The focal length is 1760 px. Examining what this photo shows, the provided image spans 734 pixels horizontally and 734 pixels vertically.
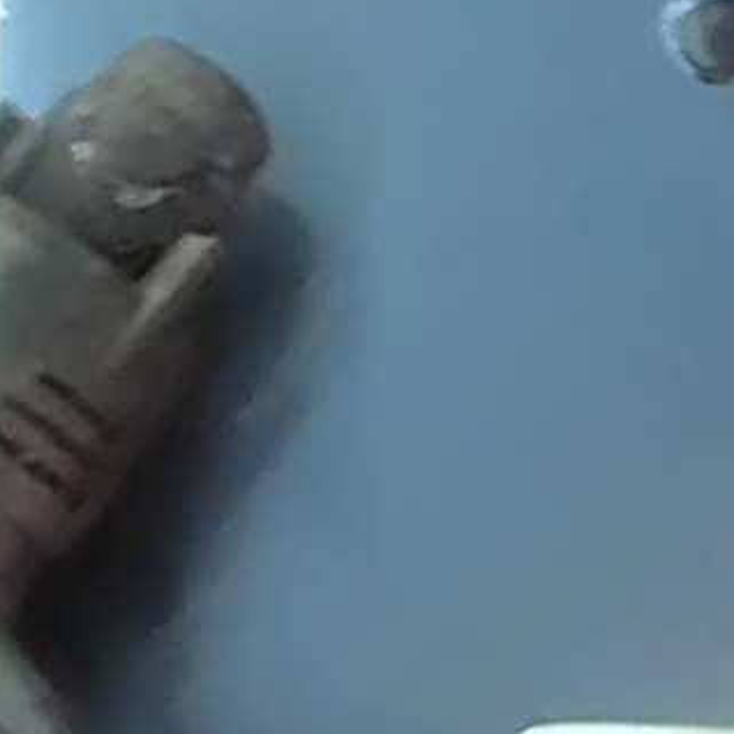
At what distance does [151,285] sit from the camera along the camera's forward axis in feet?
1.03

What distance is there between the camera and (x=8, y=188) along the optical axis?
313mm

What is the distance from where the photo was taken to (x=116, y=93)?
1.069ft

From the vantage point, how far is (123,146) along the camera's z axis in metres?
0.32

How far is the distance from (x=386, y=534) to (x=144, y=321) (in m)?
0.11

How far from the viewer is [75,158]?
316mm

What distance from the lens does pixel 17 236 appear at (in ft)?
1.00

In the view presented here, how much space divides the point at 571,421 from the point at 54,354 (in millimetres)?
169

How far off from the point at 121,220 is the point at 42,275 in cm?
2.3

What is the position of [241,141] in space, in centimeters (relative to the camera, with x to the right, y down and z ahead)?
(-2.3, -4.1, 33.1)

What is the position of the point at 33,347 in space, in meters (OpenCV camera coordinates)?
(-0.055, -0.003, 0.299)

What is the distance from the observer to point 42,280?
0.990 feet

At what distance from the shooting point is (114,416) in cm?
31.2

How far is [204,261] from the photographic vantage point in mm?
317

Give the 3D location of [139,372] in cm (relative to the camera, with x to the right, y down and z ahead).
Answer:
(-3.9, 0.1, 31.5)
